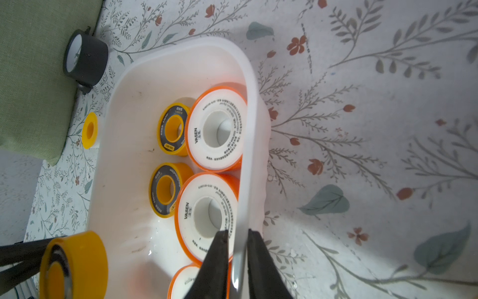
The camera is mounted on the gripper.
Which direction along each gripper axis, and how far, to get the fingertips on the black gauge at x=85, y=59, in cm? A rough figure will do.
Left: 28 centimetres / up: 8 centimetres / forward: 27 centimetres
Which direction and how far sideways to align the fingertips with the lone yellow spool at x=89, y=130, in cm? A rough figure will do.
Left: 25 centimetres
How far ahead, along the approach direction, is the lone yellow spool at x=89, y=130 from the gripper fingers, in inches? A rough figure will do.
8 inches
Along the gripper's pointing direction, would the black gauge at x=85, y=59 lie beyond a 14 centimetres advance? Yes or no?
Yes
